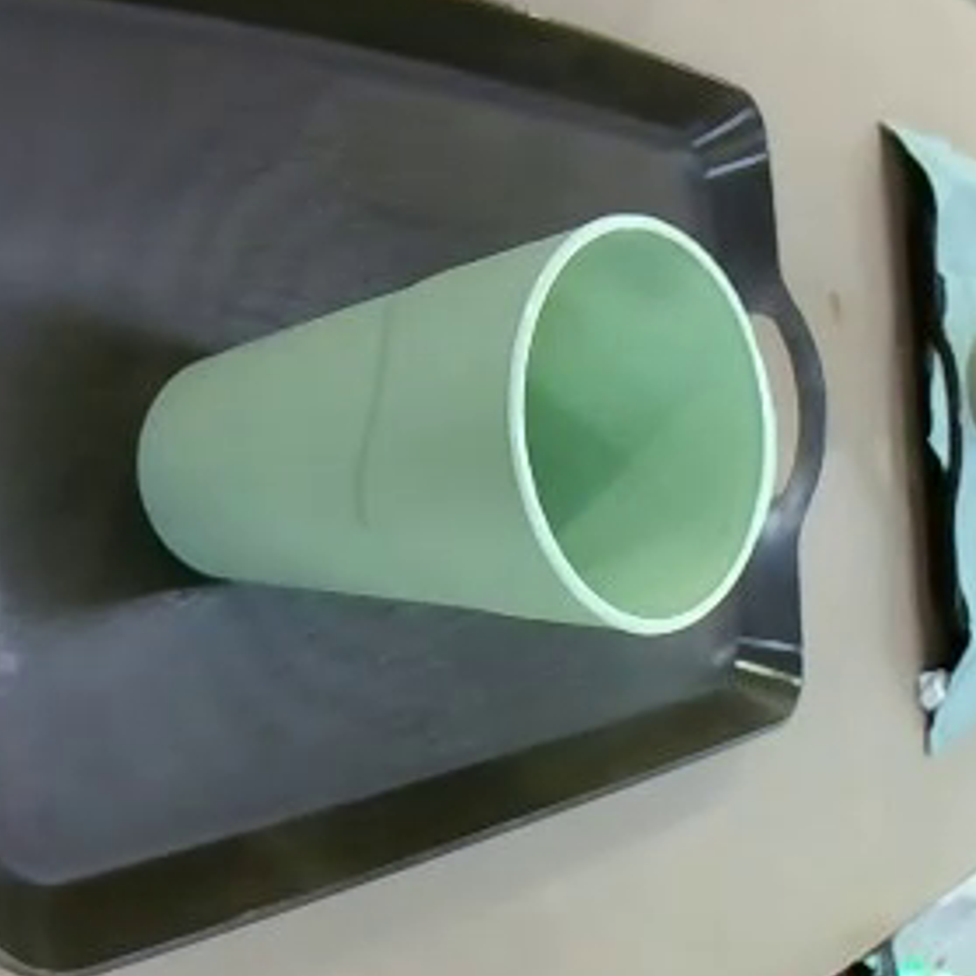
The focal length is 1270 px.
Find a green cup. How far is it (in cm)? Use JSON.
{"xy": [449, 481], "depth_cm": 24.0}
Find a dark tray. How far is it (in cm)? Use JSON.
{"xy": [176, 138], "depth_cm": 34.0}
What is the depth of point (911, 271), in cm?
72.9
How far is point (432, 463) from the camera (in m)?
0.241
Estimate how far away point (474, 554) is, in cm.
24.8
